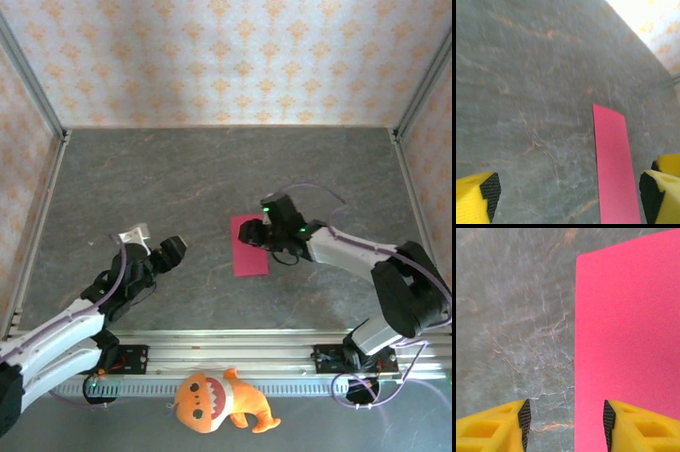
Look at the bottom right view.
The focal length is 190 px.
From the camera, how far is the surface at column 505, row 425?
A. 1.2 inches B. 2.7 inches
B
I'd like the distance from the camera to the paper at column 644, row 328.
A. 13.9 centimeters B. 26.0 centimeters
A
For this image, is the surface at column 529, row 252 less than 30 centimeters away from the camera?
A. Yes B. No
A
